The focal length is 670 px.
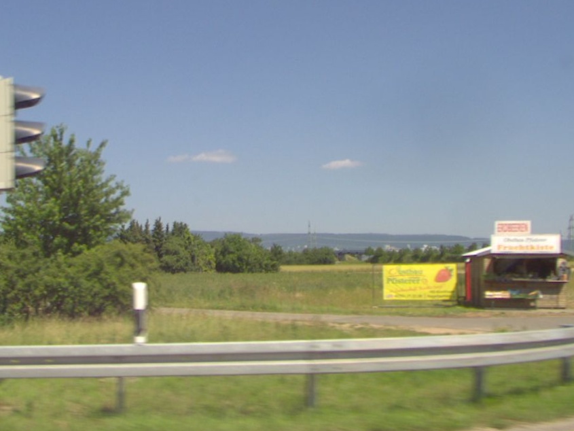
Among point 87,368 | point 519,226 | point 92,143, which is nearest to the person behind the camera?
point 87,368

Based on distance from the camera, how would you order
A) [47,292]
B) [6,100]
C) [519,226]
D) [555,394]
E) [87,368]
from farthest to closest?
[519,226] → [47,292] → [555,394] → [6,100] → [87,368]

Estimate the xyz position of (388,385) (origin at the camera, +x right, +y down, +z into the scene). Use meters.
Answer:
(1.27, 2.13, 9.06)

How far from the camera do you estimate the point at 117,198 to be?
20.9 meters

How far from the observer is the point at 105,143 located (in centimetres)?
2158

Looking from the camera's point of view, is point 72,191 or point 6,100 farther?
point 72,191

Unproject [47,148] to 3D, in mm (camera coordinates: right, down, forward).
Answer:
(-8162, -2265, 21910)

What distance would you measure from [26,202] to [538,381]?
15892 mm

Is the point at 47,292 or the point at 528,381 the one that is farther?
the point at 47,292

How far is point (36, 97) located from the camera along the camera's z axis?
6.69 meters

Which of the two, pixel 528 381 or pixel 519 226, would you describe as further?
pixel 519 226

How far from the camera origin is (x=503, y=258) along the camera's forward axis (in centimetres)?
2900

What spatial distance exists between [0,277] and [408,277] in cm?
1873

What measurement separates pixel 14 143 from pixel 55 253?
15.0 m

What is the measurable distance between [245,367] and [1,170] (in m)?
3.18

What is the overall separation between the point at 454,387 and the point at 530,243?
864 inches

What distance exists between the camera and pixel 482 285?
3035 cm

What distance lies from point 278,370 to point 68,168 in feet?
52.9

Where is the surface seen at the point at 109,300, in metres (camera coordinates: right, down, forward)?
(-5.31, 2.45, 19.42)

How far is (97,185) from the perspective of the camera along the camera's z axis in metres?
20.4

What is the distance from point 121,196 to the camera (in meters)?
21.0

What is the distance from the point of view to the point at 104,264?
1894 centimetres

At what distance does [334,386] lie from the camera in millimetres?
8892
